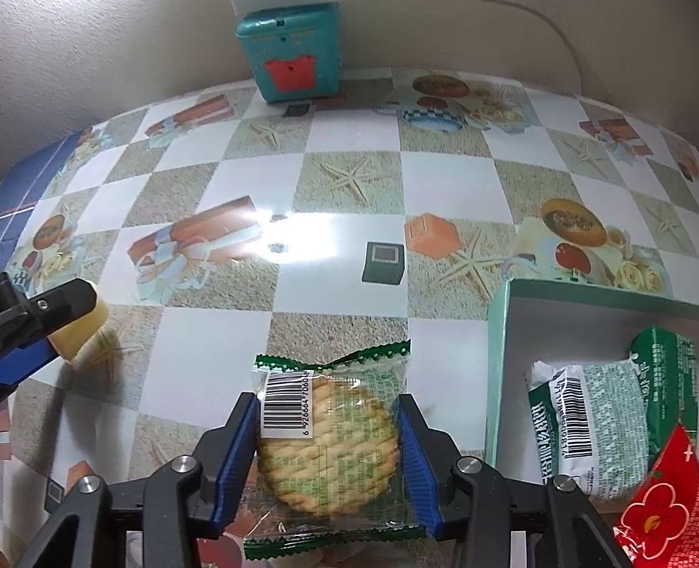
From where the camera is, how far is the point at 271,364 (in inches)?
4.82

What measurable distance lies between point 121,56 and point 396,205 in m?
0.359

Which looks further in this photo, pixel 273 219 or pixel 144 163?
pixel 144 163

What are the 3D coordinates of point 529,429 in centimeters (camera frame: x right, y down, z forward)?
(8.0, 6.1, 12.1)

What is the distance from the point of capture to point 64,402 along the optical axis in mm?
138

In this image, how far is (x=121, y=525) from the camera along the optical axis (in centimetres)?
5.1

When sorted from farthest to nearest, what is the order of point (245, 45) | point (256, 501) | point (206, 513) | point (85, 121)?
1. point (85, 121)
2. point (245, 45)
3. point (256, 501)
4. point (206, 513)

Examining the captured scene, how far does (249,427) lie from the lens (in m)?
0.095

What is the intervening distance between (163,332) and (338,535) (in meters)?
0.133

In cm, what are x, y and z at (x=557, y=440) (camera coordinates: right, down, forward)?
(8.1, 5.6, 9.9)

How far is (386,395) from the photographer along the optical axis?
114 mm

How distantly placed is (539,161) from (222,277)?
23.1 cm

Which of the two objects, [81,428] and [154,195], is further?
[154,195]

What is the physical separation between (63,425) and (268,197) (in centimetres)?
19.2

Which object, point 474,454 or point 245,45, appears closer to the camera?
point 474,454

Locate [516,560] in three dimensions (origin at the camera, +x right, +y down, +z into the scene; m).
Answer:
(0.075, 0.113, 0.092)

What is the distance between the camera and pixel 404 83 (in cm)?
26.8

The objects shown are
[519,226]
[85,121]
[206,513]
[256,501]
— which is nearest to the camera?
[206,513]

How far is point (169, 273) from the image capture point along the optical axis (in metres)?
0.177

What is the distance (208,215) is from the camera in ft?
0.648

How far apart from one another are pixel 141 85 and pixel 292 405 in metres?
0.398

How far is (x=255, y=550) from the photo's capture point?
8.4 centimetres

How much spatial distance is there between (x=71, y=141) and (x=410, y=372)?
0.490 meters
